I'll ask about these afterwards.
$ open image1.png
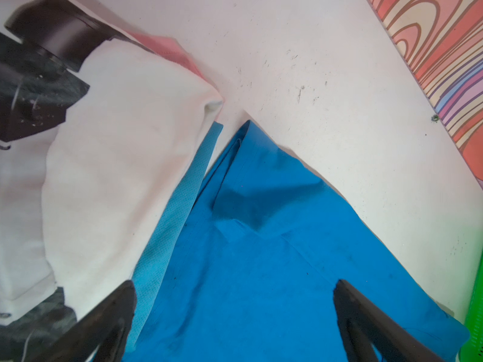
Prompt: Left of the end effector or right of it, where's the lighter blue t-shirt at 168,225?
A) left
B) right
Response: A

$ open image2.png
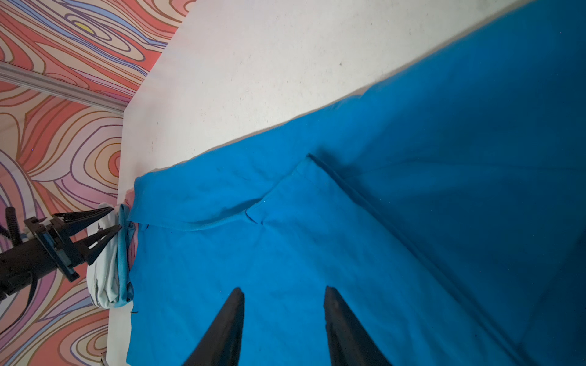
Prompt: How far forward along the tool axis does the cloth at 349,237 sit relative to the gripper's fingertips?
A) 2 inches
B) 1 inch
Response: A

